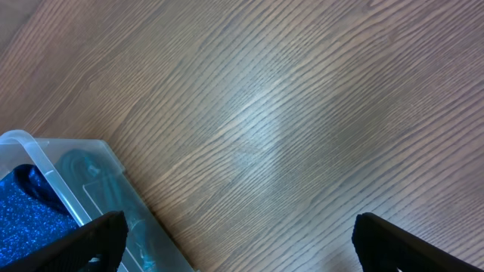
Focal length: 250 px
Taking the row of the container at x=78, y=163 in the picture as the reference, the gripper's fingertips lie below it.
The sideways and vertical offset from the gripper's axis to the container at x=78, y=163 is 0.227 m left and 0.107 m down.
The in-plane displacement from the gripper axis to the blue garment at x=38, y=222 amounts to 0.252 m left and 0.153 m down.
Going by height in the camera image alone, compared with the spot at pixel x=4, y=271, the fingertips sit higher.
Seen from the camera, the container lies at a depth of 0.340 m.
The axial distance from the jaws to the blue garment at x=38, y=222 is 0.156 m.
